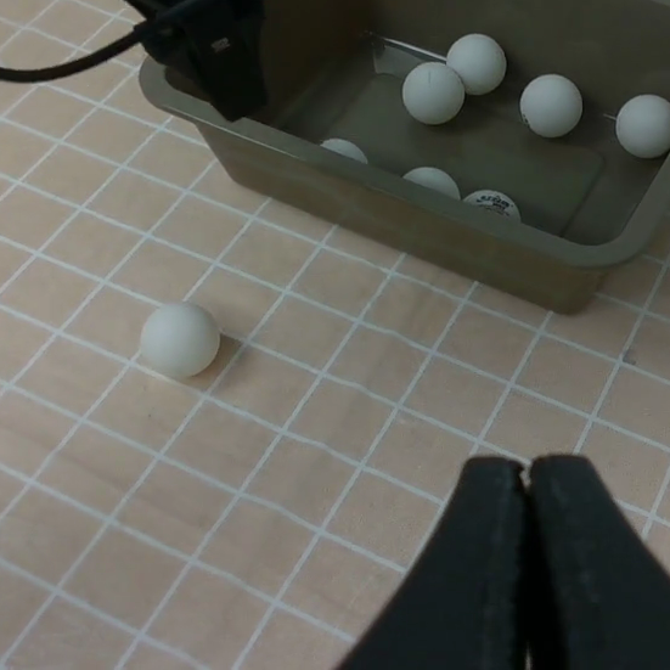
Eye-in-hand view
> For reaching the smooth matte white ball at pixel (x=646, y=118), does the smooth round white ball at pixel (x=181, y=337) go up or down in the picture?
Up
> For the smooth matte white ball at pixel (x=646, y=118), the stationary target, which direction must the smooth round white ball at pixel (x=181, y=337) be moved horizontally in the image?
Right
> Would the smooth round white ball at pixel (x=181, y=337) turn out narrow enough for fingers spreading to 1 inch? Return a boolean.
False
